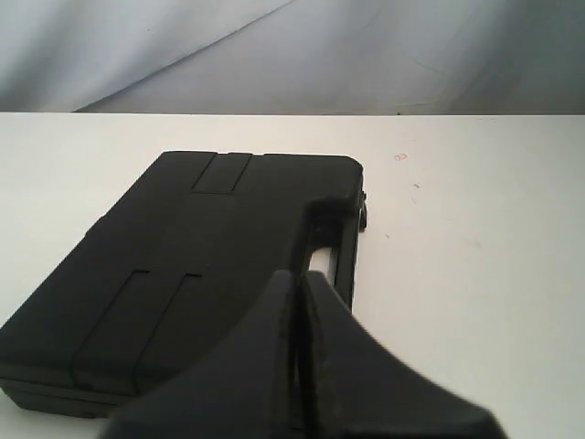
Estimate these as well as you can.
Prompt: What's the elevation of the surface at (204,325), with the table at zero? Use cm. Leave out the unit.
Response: 6.3

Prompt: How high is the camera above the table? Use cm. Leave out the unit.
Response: 27.1

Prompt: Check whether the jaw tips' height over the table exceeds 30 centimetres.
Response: No.

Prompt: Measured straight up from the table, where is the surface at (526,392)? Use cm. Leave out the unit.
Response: 0.0

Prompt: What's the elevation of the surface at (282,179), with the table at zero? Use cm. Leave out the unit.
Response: 6.0

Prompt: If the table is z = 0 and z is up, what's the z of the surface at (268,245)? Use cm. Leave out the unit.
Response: 6.2

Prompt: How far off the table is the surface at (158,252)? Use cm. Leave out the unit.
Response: 6.2

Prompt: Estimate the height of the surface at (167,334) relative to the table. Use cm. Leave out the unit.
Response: 6.2

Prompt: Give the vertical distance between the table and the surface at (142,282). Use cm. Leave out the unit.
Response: 6.2

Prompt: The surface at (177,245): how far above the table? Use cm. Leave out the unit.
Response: 6.2

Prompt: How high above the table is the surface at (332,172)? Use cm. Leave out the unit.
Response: 6.0

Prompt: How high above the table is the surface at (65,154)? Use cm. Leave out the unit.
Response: 0.0

